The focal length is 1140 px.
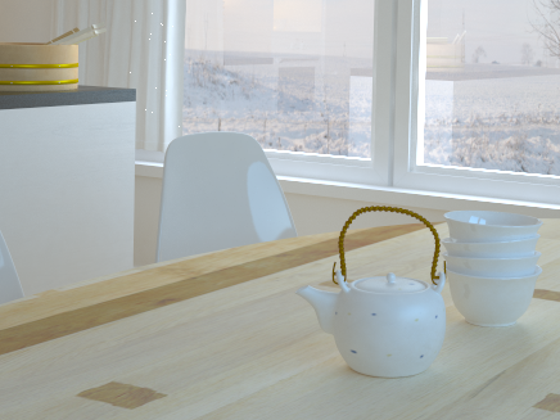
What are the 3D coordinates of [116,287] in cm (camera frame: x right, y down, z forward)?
(-27, 12, 196)

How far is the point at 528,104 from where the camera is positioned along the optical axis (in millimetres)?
4102

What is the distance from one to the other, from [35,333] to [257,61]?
322 centimetres

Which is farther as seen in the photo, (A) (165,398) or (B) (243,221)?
(B) (243,221)

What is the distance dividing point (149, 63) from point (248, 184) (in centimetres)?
213

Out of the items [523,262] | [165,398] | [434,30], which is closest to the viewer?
[165,398]

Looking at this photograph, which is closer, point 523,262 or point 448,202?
point 523,262

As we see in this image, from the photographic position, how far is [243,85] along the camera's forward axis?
4852mm

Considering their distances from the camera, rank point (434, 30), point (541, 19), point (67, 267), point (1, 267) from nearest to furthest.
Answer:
point (1, 267) → point (67, 267) → point (541, 19) → point (434, 30)

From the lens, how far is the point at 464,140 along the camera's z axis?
428 cm

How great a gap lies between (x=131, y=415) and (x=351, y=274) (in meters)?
0.78

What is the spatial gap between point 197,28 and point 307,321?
3.38m

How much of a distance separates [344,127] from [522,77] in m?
0.81

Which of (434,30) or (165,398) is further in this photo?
(434,30)

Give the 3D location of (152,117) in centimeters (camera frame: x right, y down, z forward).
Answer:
(-54, -40, 491)

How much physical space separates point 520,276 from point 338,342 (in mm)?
334

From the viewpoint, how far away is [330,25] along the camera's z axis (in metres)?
4.56

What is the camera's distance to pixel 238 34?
483cm

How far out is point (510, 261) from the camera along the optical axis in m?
1.65

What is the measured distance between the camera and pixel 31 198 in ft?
11.2

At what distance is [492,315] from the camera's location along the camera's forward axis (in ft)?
5.52

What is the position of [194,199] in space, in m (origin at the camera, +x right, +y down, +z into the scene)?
(-0.20, -0.03, 2.79)

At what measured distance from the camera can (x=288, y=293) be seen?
6.28 ft
